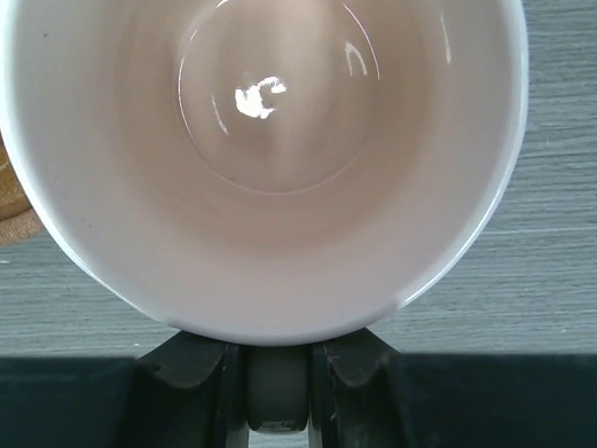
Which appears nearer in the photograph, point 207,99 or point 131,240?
point 131,240

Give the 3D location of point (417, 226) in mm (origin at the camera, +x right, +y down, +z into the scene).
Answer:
(26, 0, 100)

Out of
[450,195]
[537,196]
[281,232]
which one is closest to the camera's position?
[450,195]

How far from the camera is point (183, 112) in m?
0.14

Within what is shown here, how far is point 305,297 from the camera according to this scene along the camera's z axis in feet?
0.31

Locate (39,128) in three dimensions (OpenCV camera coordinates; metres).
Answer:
(-0.047, -0.017, 0.080)

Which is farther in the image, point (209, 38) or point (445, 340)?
point (445, 340)

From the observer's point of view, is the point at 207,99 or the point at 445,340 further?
the point at 445,340

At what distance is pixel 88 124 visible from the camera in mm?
95

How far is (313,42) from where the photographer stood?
0.14 meters

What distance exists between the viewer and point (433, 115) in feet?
0.36

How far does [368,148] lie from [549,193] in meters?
0.09

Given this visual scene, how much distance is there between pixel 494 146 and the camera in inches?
3.55

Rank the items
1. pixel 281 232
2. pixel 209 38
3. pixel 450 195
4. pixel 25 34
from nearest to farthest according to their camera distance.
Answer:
1. pixel 25 34
2. pixel 450 195
3. pixel 281 232
4. pixel 209 38

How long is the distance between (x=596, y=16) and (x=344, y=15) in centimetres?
10.2

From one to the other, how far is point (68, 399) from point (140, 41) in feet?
0.35

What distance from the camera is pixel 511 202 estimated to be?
18.5 cm

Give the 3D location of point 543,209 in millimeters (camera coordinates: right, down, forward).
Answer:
(100, -6, 186)

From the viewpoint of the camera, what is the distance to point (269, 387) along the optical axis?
0.300 feet

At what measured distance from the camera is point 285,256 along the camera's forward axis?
10.8cm

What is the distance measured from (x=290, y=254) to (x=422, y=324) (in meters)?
0.11

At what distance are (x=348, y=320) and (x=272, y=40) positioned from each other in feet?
0.31

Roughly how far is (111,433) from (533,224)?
0.19 meters
